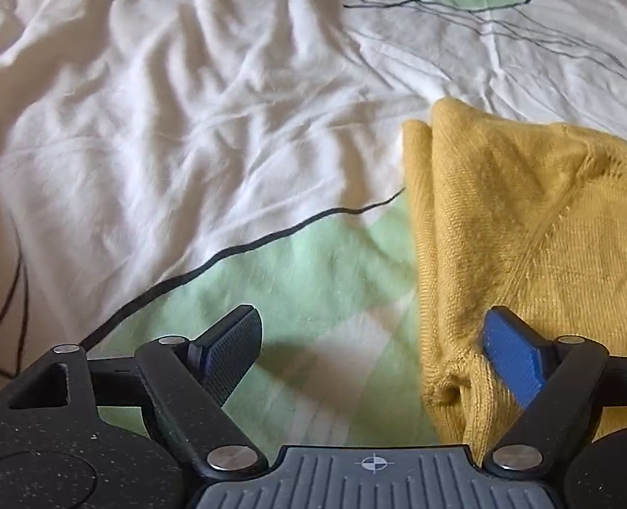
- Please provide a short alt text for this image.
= A robotic gripper reaches towards a folded yellow knit on patterned fabric.
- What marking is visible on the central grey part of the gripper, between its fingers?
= A small circle with a crosshair
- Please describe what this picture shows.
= A black gripper with two blue-padded fingers is positioned over a folded mustard-yellow knitted garment lying on white and pale green fabric with dark line markings.
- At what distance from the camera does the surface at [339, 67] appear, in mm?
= 273
